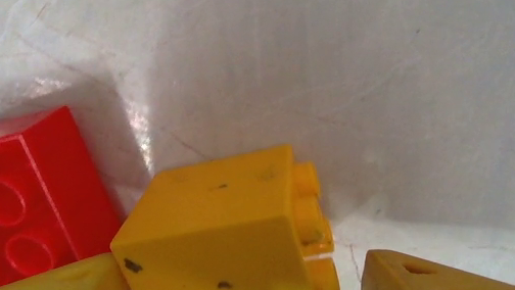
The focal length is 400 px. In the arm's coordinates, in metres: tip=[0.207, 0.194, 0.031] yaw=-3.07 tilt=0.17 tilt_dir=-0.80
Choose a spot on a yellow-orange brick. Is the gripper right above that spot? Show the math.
Yellow-orange brick: pixel (218, 249)
Spot straight below the gripper: (244, 274)
Error right in the picture ≈ -0.004 m
Error up in the picture ≈ 0.014 m
Picture right, in the arm's axes = (cos(yaw), sin(yaw)) = (cos(-3.07), sin(-3.07)) = (-0.997, -0.072)
Picture up, in the arm's axes = (-sin(yaw), cos(yaw)) = (0.072, -0.997)
Move = error right * picture right + error up * picture up = -0.004 * (-0.997, -0.072) + 0.014 * (0.072, -0.997) = (0.005, -0.014) m
New position = tip + move = (0.207, 0.194) + (0.005, -0.014) = (0.212, 0.180) m
Distance to move = sqrt(0.005^2 + (-0.014)^2) = 0.015 m
Lined up (within 0.02 m)? 0.015 < 0.02, so yes
